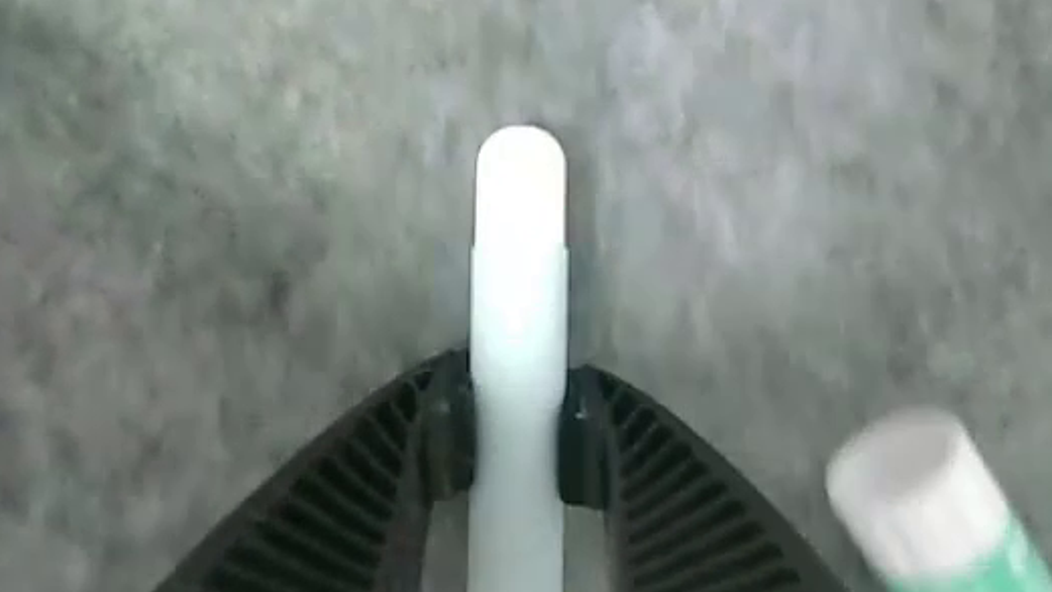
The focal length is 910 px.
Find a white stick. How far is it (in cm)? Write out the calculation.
Position in the image: (519, 283)
Endpoints: (474, 426), (557, 426)
Size in the image = 557 - 474 = 83 px
Actual size: about 1.1 cm
Distance from the camera = focal length * actual size / size in the image = 910 * 1.1 / 83 = 12.1 cm
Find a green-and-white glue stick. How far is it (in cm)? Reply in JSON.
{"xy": [948, 556], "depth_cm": 11.5}
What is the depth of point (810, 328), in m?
0.13
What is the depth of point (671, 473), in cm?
10.5
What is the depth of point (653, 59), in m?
0.12
